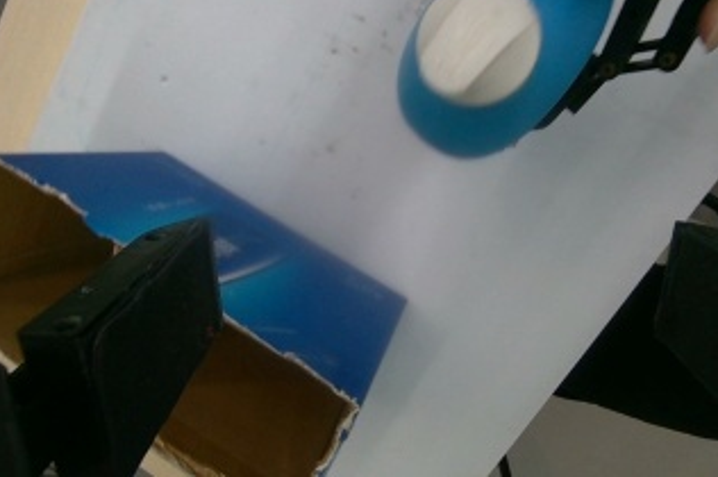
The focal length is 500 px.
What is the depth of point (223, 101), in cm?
40.9
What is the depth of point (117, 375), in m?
0.07
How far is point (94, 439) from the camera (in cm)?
6.2
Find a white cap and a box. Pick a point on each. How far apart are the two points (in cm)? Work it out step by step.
White cap: at (478, 35), depth: about 12.1 cm
Box: at (251, 419), depth: about 33.7 cm
Gap in the image plane: about 22.2 cm
Depth gap = 33.7 - 12.1 = 21.6 cm
Total distance = sqrt(gap in the image plane^2 + depth gap^2) = sqrt(22.2^2 + 21.6^2) = 31.0 cm
